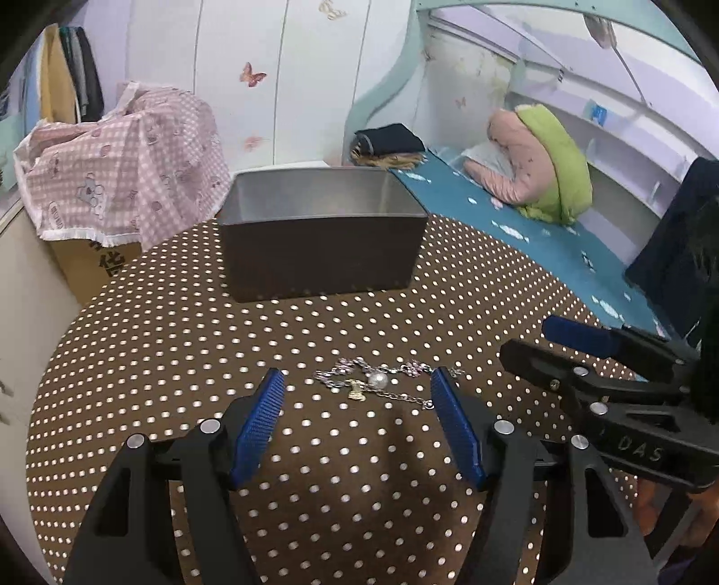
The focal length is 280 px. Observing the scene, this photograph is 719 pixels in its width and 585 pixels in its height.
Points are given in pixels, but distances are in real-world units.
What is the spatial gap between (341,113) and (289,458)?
152.1 centimetres

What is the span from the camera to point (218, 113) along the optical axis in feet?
3.136

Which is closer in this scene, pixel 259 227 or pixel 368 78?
pixel 259 227

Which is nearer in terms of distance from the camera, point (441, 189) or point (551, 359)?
point (551, 359)

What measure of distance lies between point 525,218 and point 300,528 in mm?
1375

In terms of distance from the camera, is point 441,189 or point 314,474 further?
point 441,189

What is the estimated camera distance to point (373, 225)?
6.92 inches

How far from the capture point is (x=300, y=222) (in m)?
0.161

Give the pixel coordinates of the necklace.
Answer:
(376, 387)

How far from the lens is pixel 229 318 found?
185 mm

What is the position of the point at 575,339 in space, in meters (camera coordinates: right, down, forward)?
(0.141, 0.025, 0.142)

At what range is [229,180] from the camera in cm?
101.7

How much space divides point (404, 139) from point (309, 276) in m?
1.296

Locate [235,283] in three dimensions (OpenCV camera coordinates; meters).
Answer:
(-0.089, -0.013, 0.183)

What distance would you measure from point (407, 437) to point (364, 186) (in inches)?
8.42

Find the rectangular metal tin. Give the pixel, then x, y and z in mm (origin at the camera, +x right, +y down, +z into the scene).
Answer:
[320, 251], at (-27, -33, 182)

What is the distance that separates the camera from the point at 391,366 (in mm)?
175

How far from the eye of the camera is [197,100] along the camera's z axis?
2.363 ft

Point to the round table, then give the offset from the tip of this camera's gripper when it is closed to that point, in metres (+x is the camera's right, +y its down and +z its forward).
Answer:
[157, 341], offset (-0.148, -0.006, 0.031)

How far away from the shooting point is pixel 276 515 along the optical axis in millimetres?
103
